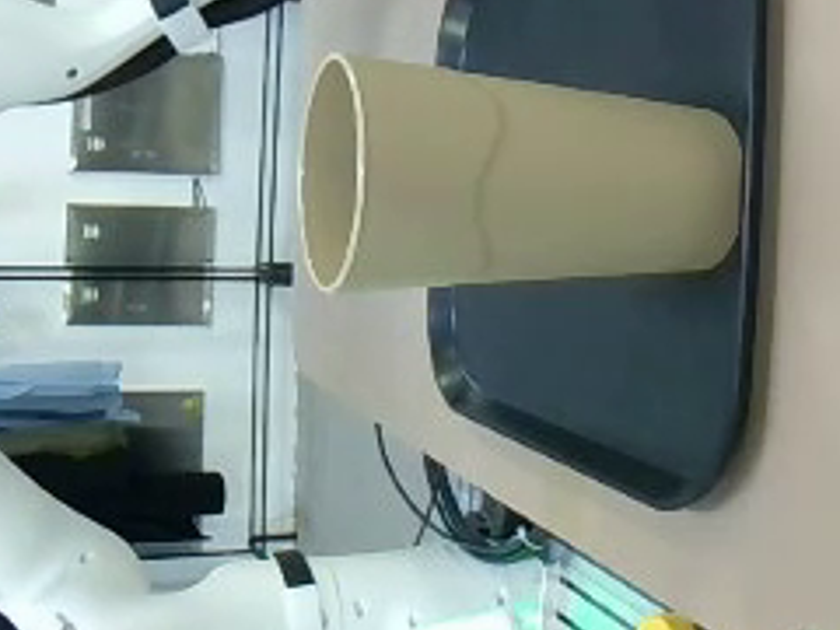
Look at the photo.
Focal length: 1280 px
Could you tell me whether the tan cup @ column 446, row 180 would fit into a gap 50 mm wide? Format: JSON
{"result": false}
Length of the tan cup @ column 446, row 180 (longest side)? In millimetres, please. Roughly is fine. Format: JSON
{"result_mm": 169}
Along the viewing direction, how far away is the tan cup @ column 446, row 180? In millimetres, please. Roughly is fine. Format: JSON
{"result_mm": 427}
